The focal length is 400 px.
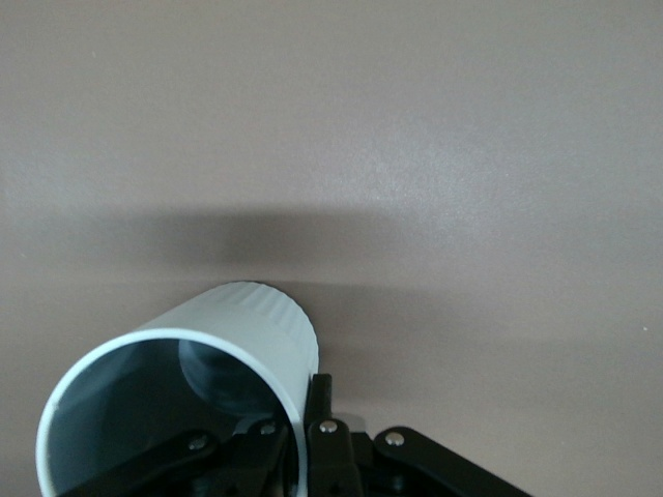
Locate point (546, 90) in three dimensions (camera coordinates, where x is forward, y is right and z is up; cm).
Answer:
(19.4, 10.4, 7.8)

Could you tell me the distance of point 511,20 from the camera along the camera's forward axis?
7.53 inches

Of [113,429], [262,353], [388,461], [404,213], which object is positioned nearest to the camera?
[388,461]

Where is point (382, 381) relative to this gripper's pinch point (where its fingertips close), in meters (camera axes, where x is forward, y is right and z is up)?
(0.049, 0.037, -0.010)

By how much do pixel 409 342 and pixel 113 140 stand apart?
185 mm

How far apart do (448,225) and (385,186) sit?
0.121 feet

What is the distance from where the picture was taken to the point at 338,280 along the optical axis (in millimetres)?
208

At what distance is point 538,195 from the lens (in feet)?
0.655

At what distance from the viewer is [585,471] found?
214mm

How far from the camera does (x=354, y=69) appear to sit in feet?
0.643

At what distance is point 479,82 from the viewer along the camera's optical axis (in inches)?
7.67

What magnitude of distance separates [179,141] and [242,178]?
37 millimetres

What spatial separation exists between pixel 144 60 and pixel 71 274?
11.8 centimetres

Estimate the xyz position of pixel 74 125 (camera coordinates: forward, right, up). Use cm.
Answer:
(20.3, -13.3, 6.4)

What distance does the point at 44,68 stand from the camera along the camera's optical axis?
201 mm

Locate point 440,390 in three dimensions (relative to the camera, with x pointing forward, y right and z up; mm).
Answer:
(212, 57, -75)

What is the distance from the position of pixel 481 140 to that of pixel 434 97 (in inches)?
1.23

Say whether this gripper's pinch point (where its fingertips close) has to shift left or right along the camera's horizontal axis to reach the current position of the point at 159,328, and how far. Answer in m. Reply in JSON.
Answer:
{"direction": "left", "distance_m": 0.043}

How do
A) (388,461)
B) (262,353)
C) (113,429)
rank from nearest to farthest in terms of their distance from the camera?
(388,461)
(262,353)
(113,429)

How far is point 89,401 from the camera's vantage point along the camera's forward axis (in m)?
0.142

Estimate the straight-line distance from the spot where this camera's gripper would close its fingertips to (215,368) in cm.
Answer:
6.4

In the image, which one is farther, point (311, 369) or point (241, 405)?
point (241, 405)

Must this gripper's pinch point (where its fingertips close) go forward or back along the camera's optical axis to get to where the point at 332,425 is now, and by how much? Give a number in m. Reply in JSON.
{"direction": "back", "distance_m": 0.046}

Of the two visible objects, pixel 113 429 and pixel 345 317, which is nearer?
pixel 113 429

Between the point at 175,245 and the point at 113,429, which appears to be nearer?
the point at 113,429

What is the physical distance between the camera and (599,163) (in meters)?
0.197

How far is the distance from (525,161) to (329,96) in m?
0.102
